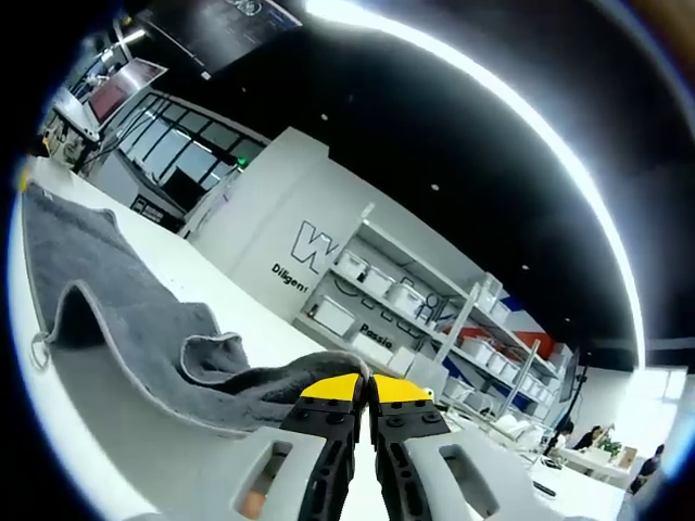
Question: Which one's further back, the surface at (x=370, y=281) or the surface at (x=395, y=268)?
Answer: the surface at (x=395, y=268)

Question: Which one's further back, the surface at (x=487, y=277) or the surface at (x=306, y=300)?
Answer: the surface at (x=487, y=277)

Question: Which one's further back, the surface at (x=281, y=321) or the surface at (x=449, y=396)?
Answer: the surface at (x=449, y=396)

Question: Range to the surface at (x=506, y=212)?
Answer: 2.05 m

